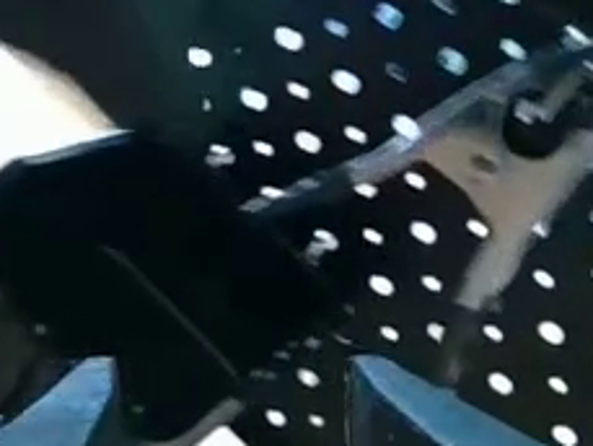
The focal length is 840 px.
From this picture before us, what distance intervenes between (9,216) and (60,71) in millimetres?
120

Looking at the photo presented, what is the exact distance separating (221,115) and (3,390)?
5.02 inches

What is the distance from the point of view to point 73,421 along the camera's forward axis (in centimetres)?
8.1

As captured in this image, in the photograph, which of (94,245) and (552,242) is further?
(94,245)

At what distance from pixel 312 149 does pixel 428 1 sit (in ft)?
0.21

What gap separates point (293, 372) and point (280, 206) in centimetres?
6.9

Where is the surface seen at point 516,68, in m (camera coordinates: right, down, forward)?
(0.064, -0.045, 0.262)

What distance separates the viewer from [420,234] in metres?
0.30

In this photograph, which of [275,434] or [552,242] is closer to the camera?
[552,242]

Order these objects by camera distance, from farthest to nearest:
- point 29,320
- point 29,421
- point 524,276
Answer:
point 524,276
point 29,320
point 29,421

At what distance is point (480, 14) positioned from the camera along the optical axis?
0.27m

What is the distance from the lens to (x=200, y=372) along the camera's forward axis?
0.31 meters

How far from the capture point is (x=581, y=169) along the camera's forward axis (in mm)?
264

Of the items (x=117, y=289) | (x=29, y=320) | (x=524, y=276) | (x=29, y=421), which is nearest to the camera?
(x=29, y=421)

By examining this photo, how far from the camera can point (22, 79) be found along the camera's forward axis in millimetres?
521

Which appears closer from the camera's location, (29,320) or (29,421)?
(29,421)

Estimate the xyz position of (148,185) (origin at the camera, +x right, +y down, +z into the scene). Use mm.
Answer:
(-56, -14, 313)

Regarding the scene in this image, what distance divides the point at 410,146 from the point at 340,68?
37mm

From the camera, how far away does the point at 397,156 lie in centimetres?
28.6

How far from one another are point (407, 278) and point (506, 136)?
0.213 ft

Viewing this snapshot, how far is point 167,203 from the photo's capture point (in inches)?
12.44

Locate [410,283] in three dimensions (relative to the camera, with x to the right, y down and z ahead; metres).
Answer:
(0.038, 0.021, 0.302)

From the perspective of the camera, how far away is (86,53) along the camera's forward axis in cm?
15.7
